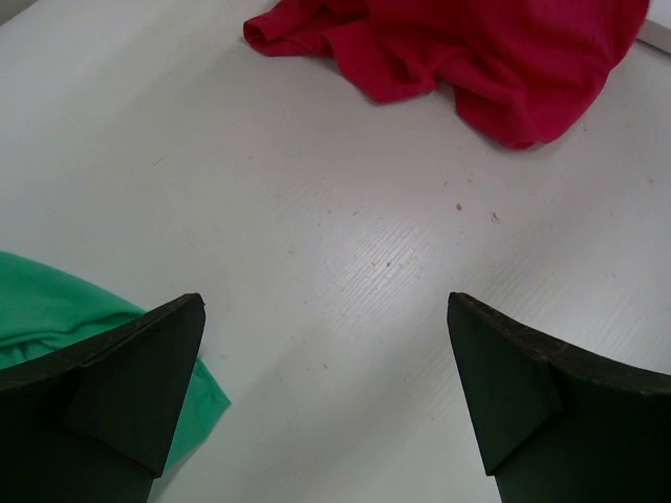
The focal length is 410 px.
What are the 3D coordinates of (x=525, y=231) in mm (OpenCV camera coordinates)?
(137, -19, 299)

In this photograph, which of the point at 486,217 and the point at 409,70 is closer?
the point at 486,217

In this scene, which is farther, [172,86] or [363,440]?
[172,86]

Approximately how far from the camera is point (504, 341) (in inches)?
3.88

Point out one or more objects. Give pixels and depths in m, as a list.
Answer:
- fabric (472, 63): 0.333 m

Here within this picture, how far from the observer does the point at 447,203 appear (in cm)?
31.2

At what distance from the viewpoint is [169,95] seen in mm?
373

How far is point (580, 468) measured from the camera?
70mm

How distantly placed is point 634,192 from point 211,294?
324 millimetres

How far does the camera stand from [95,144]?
1.185 feet

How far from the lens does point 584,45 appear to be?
30.3 centimetres

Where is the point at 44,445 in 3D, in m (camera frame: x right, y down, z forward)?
(-0.051, 0.033, 0.071)

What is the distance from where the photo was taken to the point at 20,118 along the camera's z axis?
37.9 centimetres

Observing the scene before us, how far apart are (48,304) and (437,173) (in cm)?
31.0

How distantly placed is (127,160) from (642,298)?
0.41 meters

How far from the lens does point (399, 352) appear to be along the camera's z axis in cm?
27.7

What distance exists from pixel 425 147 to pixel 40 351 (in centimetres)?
32.6

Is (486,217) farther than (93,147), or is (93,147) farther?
(93,147)
